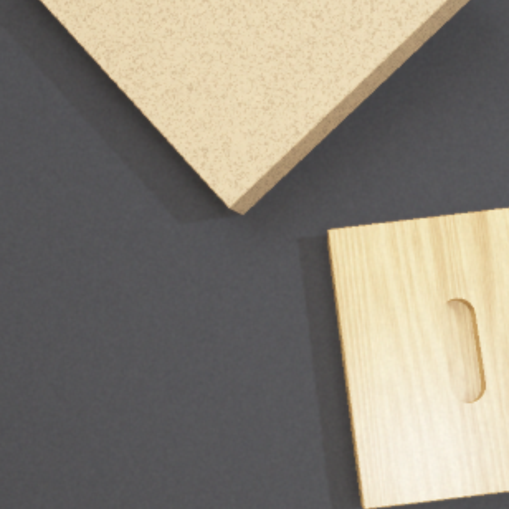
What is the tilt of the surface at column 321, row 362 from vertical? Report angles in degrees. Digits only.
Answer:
90
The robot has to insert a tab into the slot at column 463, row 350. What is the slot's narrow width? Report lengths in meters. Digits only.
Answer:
0.015
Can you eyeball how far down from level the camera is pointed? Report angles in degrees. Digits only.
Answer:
79
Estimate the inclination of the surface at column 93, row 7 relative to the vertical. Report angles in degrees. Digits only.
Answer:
79
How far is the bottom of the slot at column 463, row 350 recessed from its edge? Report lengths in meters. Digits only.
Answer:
0.010
